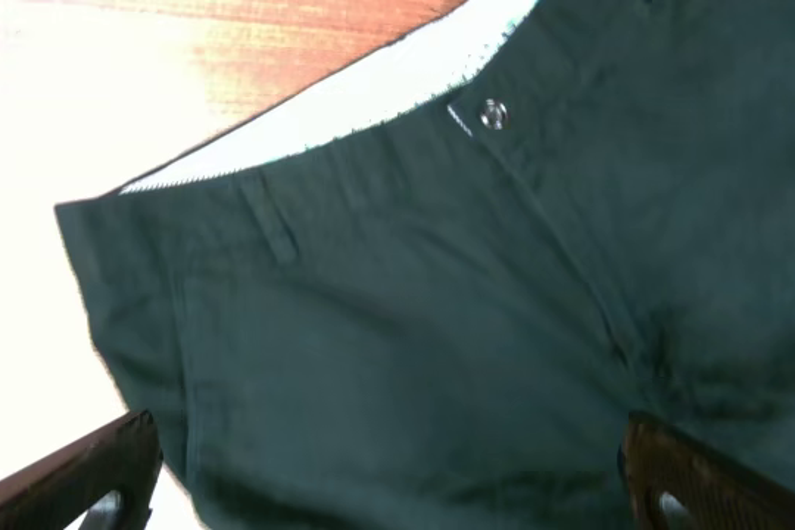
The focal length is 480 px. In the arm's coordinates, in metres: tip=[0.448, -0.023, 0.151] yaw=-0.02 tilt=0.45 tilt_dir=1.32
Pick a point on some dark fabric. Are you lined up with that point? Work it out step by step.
Dark fabric: pixel (398, 309)
Spot straight below the gripper: (359, 325)
Error right in the picture ≈ 0.021 m
Error up in the picture ≈ 0.007 m
Picture right, in the arm's axes = (cos(yaw), sin(yaw)) = (cos(-0.02), sin(-0.02)) = (1.000, -0.020)
Picture up, in the arm's axes = (-sin(yaw), cos(yaw)) = (0.020, 1.000)
Move = error right × picture right + error up × picture up = 0.021 × (1.000, -0.020) + 0.007 × (0.020, 1.000) = (0.021, 0.007) m
New position = tip + move = (0.448, -0.023) + (0.021, 0.007) = (0.469, -0.016) m
Length of the move = √(0.021² + 0.007²) = 0.022 m
Lined up (within 0.02 m)? 0.022 ≥ 0.02, so no
